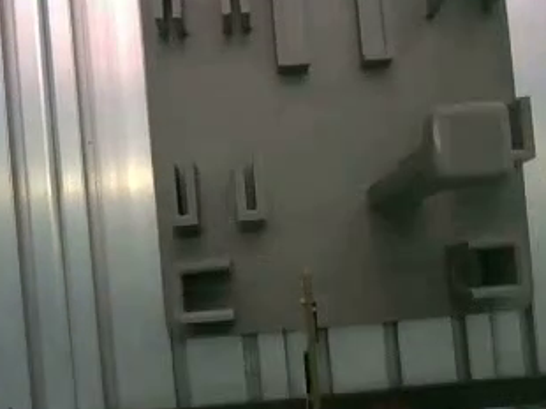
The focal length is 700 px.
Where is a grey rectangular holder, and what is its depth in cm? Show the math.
Location: (342, 126)
Endpoints: (152, 148), (531, 112)
Apparent span = sqrt((531 - 152)**2 + (148 - 112)**2) = 381 px
Physical span ~ 20.3 cm
Distance from the camera = focal length * physical span / apparent span = 700 * 20.3 / 381 = 37.3 cm
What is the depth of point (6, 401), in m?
0.383
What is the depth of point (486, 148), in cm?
25.4
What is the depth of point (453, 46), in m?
0.396
